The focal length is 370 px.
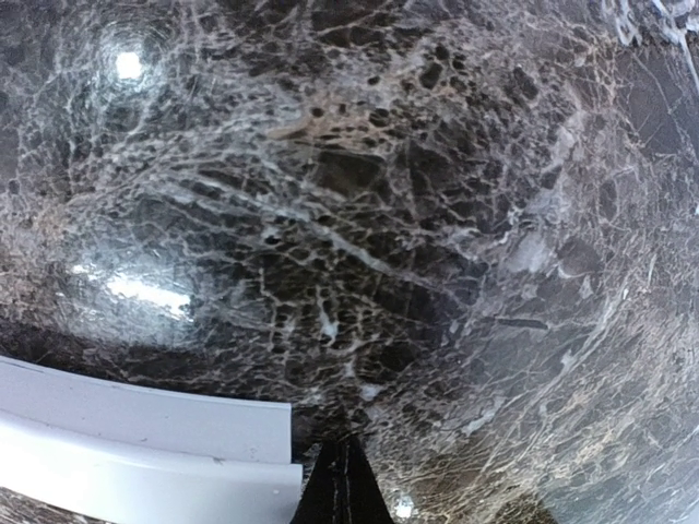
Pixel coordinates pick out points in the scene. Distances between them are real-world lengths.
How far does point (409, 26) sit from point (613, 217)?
72mm

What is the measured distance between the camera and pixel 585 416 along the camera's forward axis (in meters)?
0.106

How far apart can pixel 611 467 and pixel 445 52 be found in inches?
7.22

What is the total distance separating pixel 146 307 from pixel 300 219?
0.130ft

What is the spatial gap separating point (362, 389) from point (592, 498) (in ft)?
0.510

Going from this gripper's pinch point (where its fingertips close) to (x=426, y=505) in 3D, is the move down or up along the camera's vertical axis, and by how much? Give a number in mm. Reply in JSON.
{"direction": "down", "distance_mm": 33}

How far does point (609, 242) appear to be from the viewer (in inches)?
3.32

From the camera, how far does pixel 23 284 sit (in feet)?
0.228

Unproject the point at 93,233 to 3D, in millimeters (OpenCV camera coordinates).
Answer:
(-53, -6, 69)

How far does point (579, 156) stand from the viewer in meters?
0.076

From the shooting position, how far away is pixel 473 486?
0.109 metres

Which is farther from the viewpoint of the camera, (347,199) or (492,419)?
(492,419)

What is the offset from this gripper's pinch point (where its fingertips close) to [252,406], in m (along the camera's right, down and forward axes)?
(-0.021, -0.018, -0.012)

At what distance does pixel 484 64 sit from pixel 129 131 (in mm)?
74

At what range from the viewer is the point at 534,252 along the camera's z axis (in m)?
0.082

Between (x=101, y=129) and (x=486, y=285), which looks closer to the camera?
(x=101, y=129)

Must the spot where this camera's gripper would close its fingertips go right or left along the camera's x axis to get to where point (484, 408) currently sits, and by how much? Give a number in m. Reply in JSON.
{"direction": "right", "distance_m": 0.041}

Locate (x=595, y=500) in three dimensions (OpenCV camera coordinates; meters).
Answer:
(0.132, 0.122, 0.134)

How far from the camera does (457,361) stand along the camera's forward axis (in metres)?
0.089

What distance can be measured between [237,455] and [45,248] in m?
0.063

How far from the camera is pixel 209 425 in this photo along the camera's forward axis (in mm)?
71

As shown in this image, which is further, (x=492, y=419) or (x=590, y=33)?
(x=492, y=419)

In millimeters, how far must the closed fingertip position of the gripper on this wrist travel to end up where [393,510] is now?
40

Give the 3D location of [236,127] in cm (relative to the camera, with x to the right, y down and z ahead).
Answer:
(-2.0, -2.6, 6.6)

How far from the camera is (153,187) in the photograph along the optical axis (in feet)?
0.222
